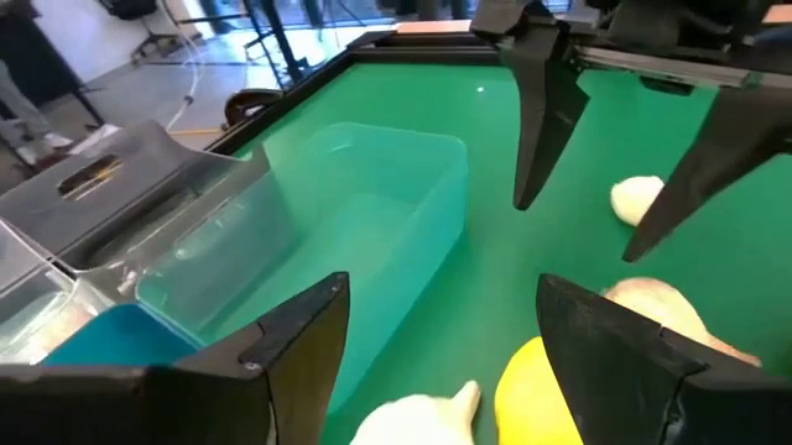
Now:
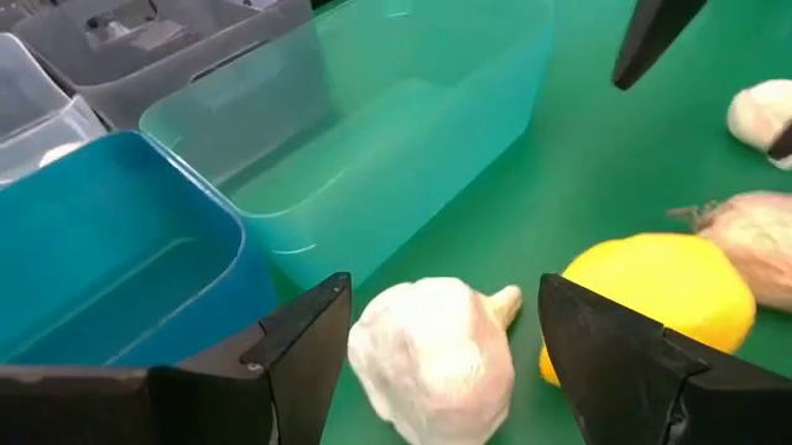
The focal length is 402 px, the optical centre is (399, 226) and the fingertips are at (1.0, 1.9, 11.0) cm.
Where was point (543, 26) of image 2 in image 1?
[459, 163]
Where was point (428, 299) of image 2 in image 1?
[402, 417]
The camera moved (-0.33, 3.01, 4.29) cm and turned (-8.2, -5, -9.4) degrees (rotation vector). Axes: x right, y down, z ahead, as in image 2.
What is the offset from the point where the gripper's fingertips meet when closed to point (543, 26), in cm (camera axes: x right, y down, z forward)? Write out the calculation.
In image 1: (459, 163)
Lens distortion: small
Without the rotation = (459, 163) rotated by (8.2, 5, 9.4) degrees = (513, 115)
Disparity in y = 115 - 26 = 89 px
Pixels from centre = 115 - 226 = -111 px
Depth = (focal length · move down - pixels from centre · move ahead) / disparity = (402 · 3.01 - (-111) · 4.29) / 89 = (1210.02 - (-476.19)) / 89 = 1686.21 / 89 = 18.9 cm
Right of the camera ≈ 6.9 cm
Down from the camera ≈ -9.5 cm
From the fingertips = (right, down, depth) - fingertips = (6.9, -9.5, 18.9) - (1.0, 1.9, 11.0) = (5.9, -11.4, 7.9) cm
If I closed now, would that point be between the fingertips? no
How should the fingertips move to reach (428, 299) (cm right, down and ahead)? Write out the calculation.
In image 1: (402, 417)
Lens distortion: small
Without the rotation = (402, 417) rotated by (8.2, 5, 9.4) degrees = (411, 352)
Disparity in y = 352 - 299 = 53 px
Pixels from centre = 352 - 226 = 126 px
Depth = (focal length · move down - pixels from centre · move ahead) / disparity = (402 · 3.01 - 126 · 4.29) / 53 = (1210.02 - 540.54) / 53 = 669.48 / 53 = 12.6 cm
Right of the camera = (x - centre x) · depth / focal length = (428 - 399) · 12.6 / 402 = 0.9 cm
Down from the camera = (y - centre y) · depth / focal length = (299 - 226) · 12.6 / 402 = 2.3 cm
From the fingertips = (right, down, depth) - fingertips = (0.9, 2.3, 12.6) - (1.0, 1.9, 11.0) = (-0.1, 0.4, 1.6) cm
If I closed now, would that point be between the fingertips? maybe
